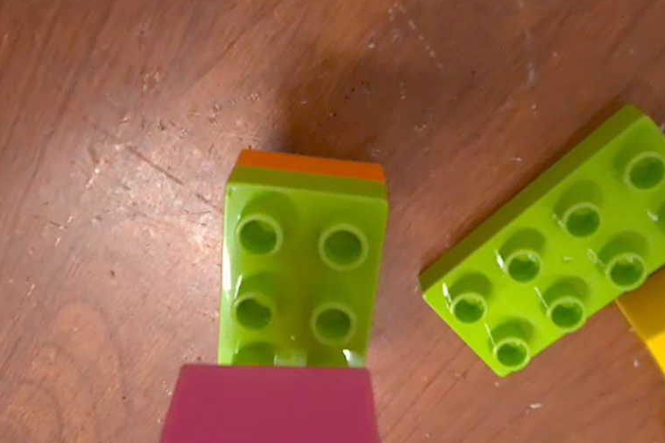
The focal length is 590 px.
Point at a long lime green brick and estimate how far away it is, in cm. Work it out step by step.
Pixel: (617, 208)
Edges: (522, 190), (612, 300)
Apparent size = √((612 - 522)² + (300 - 190)²) = 142 px
Actual size ≈ 3.4 cm
Distance = focal length × actual size / apparent size = 590 × 3.4 / 142 = 14.1 cm
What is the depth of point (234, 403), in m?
0.086
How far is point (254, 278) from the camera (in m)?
0.126
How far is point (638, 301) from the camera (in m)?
0.146
